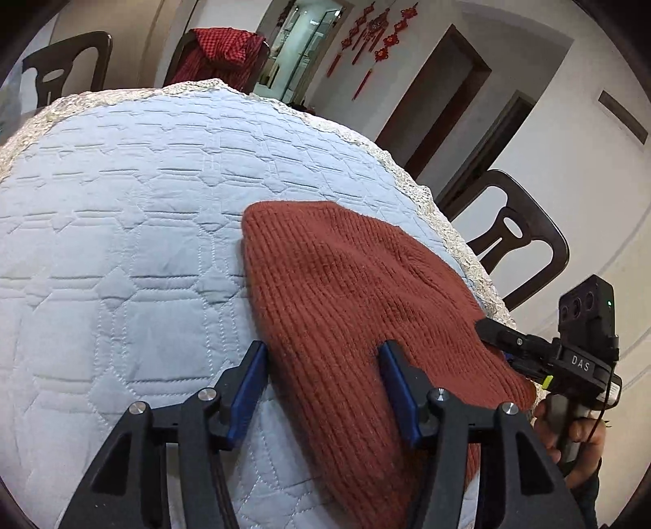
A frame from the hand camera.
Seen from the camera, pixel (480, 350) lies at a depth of 5.9 in.
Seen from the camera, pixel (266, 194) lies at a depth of 8.5 in.
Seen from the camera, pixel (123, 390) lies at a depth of 3.1 in.
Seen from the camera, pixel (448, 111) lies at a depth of 83.7 in.
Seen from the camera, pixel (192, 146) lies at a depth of 8.6 in.
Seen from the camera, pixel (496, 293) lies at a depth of 13.3 in.
